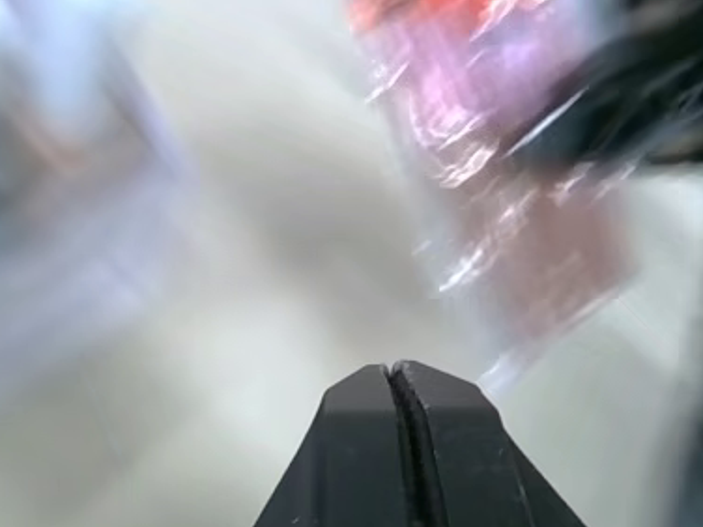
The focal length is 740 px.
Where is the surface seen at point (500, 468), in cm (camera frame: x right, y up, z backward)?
(1.4, -1.9, -6.8)

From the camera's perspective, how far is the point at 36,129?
0.632 ft

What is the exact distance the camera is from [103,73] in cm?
20.5

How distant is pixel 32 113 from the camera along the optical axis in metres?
0.190

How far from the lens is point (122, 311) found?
25.5 centimetres

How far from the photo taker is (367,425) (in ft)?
0.239

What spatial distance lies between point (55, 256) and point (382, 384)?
161 mm

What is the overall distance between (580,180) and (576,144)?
1.1 cm

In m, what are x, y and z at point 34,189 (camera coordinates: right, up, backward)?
(-0.086, 0.020, -0.197)

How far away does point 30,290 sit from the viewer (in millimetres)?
215

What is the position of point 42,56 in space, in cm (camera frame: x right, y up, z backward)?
(-7.6, 5.1, -18.1)

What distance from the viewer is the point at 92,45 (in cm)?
18.9

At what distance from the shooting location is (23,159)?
19.4 cm

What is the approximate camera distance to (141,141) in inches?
8.60
